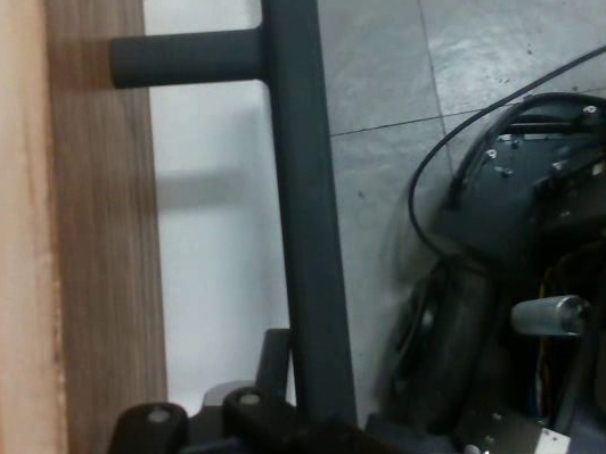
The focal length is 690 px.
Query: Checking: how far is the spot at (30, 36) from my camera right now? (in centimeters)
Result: 11.3 centimeters
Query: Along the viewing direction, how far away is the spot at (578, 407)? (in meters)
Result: 0.524 meters
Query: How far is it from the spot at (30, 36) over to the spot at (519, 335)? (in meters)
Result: 0.612 meters
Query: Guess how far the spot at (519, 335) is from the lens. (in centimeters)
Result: 65.5 centimeters
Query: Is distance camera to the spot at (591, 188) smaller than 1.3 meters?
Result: yep
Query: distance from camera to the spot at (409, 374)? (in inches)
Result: 26.8 inches
